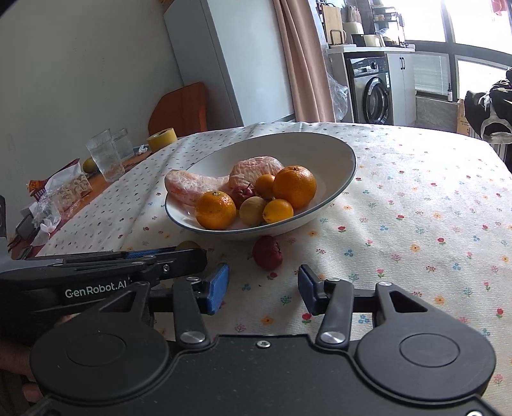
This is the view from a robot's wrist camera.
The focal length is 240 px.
Considering only the image's vertical axis, the way the red fruit @ 267,252 lies from the white bowl @ 320,150 is down.
to get centred horizontally in the frame, the yellow tape roll needs to go right.
Taking the white bowl @ 320,150 as reference, the yellow tape roll appears on the left side in the photo.
the red fruit @ 267,252 is the destination; in depth from the camera, the yellow tape roll goes closer
If the robot picked up the red fruit @ 267,252, it would carry it to the yellow tape roll by moving it to the left in the frame.
Toward the red fruit @ 267,252, the yellow tape roll must move in the image in this vertical direction: down.
In terms of distance from the viewer, the yellow tape roll is, compared with the white bowl @ 320,150, farther.
